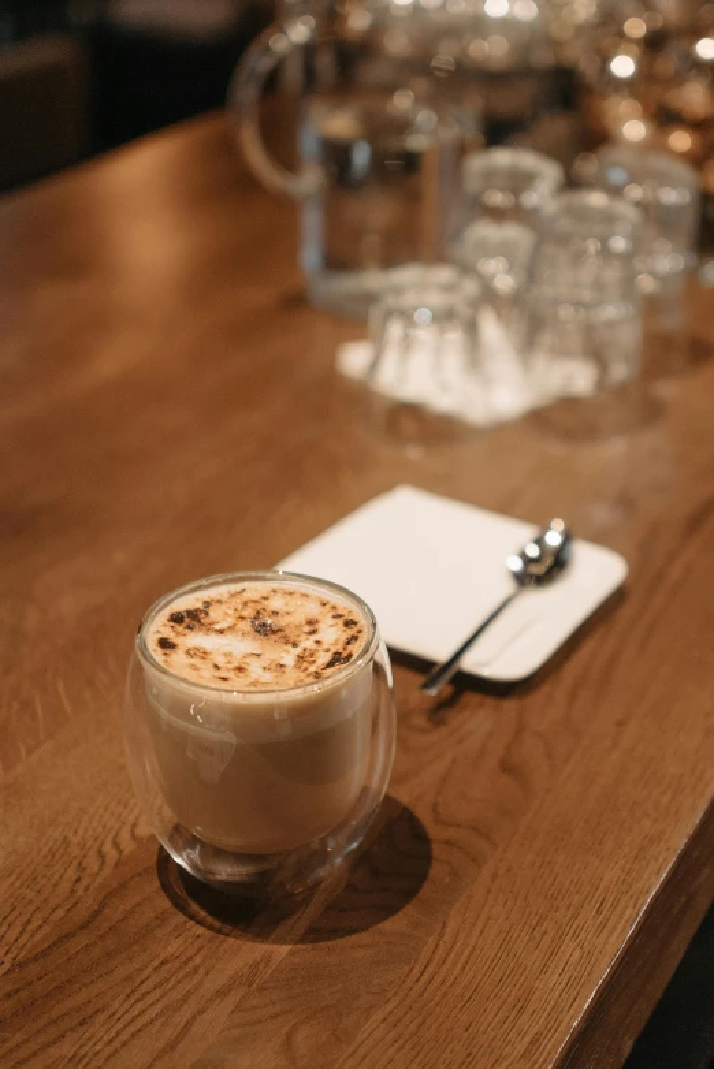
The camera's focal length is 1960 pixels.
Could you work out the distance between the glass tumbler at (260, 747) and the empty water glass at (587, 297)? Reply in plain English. Straight-line distance, the glass tumbler at (260, 747) to the empty water glass at (587, 297): 0.434 metres.
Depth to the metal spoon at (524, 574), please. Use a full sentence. The camera is separated from the metal spoon at (524, 574) by 0.762 metres.
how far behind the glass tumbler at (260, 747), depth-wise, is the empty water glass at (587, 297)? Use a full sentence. The depth of the empty water glass at (587, 297) exceeds that of the glass tumbler at (260, 747) by 0.368 metres.
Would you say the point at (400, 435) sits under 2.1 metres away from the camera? yep
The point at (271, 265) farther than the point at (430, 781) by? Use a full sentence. Subtracting the depth of the point at (430, 781) from that of the point at (271, 265) gives 0.417 metres.
